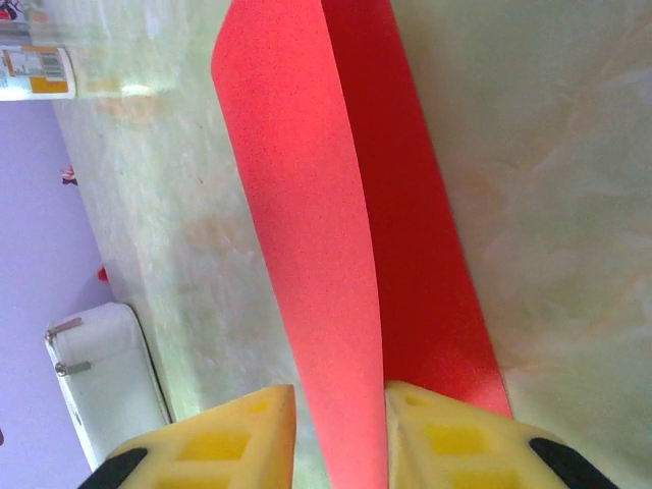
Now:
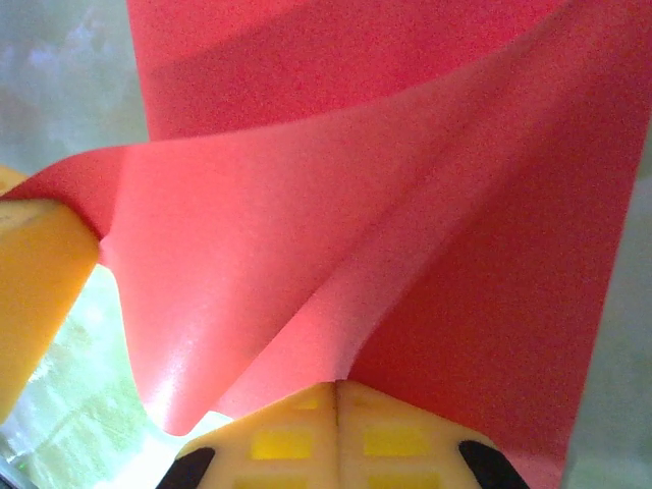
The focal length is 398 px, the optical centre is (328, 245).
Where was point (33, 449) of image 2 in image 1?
out of view
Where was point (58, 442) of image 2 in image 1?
out of view
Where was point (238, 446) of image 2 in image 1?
on the gripper
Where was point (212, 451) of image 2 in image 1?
on the gripper
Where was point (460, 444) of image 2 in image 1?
on the gripper
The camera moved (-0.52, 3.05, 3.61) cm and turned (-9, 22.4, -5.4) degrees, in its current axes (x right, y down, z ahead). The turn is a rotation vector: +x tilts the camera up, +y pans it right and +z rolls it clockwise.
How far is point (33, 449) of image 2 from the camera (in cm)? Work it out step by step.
Match in image 1: out of view, so can't triangulate
Estimated depth ≈ 26.2 cm
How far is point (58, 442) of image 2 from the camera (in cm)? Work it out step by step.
Match in image 1: out of view, so can't triangulate
Estimated depth ≈ 22.8 cm
